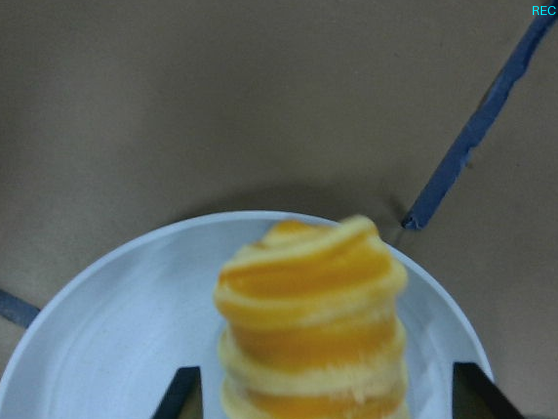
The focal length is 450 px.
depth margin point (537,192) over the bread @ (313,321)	5.3 centimeters
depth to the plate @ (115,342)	18.8 centimeters
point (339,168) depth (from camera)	19.2 centimeters
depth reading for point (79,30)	17.9 centimeters
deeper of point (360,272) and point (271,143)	point (271,143)
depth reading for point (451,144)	19.4 centimeters
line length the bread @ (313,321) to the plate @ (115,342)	9.1 centimeters
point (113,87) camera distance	18.2 centimeters
